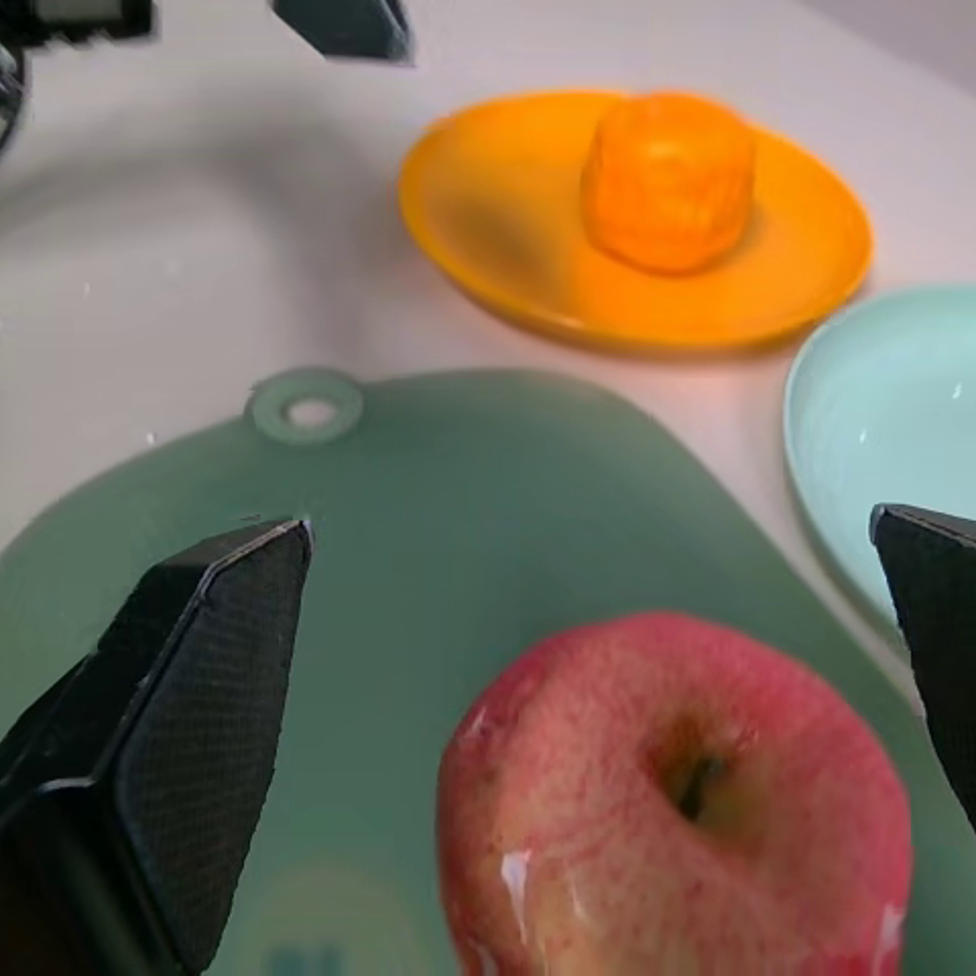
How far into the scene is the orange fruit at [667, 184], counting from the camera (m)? Close to 0.306 m.
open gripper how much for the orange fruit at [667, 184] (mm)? That'd be about 68 mm.
